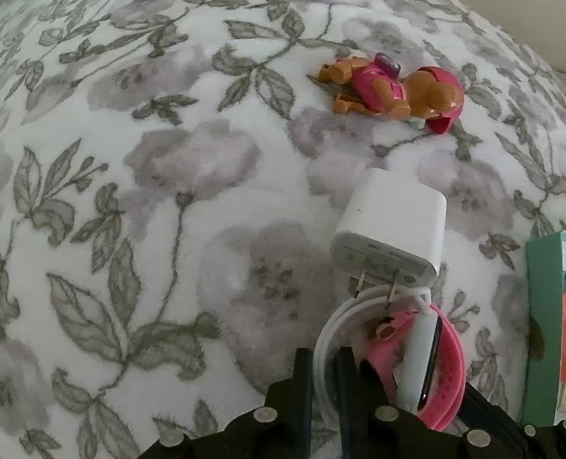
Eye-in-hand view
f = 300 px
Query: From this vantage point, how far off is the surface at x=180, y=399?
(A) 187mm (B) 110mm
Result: (B)
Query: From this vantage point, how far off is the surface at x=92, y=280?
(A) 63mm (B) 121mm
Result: (B)
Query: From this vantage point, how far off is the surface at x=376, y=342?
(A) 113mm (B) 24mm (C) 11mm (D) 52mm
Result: (A)
